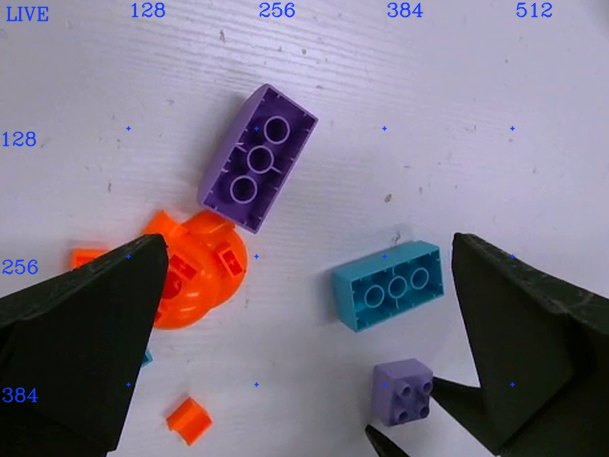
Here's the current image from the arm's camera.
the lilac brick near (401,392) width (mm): 36
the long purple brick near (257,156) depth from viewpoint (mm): 232
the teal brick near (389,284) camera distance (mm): 272
